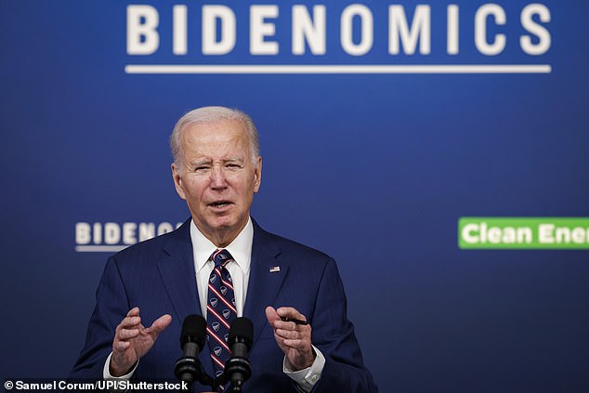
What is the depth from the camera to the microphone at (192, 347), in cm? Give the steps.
Edges: (191, 314), (189, 388)
True size across the view ~ 13.5 cm
Size in the image = sqrt((191 - 189)**2 + (388 - 314)**2) = 74 px
Focal length ~ 3270 px
Distance = focal length * true size / size in the image = 3270 * 13.5 / 74 = 596.6 cm
